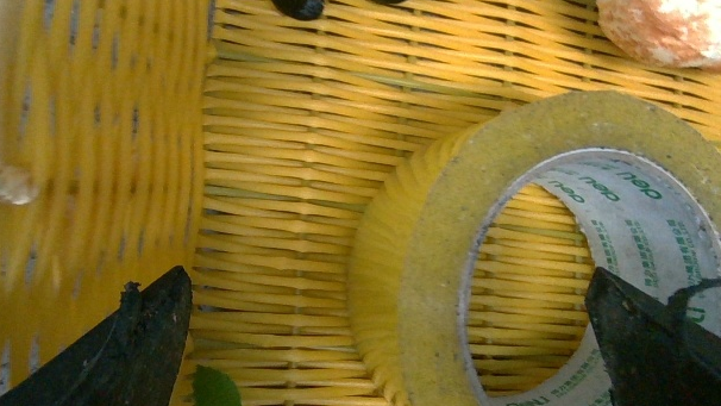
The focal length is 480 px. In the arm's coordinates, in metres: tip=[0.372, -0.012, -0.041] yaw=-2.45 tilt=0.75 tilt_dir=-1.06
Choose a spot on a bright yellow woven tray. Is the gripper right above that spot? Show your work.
Bright yellow woven tray: pixel (217, 136)
Where the gripper would land: (370, 285)
Gap right in the picture ~ -0.043 m
Gap up in the picture ~ 0.046 m
Picture right, in the arm's axes = (cos(yaw), sin(yaw)) = (cos(-2.45), sin(-2.45)) = (-0.770, -0.638)
Picture up, in the arm's axes = (-sin(yaw), cos(yaw)) = (0.638, -0.770)
Move = gap right * picture right + gap up * picture up = -0.043 * (-0.770, -0.638) + 0.046 * (0.638, -0.770) = (0.062, -0.008) m
New position = tip + move = (0.372, -0.012) + (0.062, -0.008) = (0.434, -0.020) m
Distance to move = sqrt(0.062**2 + (-0.008)**2) = 0.063 m
Lined up (within 0.02 m)? 0.063 >= 0.02, so no
